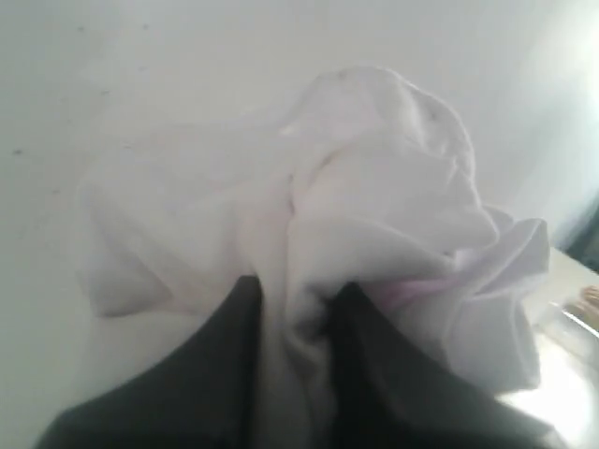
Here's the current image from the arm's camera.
- depth reading for the spot at (32, 54): 231 mm
- camera depth of the spot at (52, 93): 244 mm
- the spot at (68, 166) distance from lens: 267 mm
- the spot at (399, 46) depth value: 433 mm
- far object the spot at (351, 35) vs the spot at (180, 55): The spot at (351, 35)
- depth at the spot at (207, 87): 301 mm
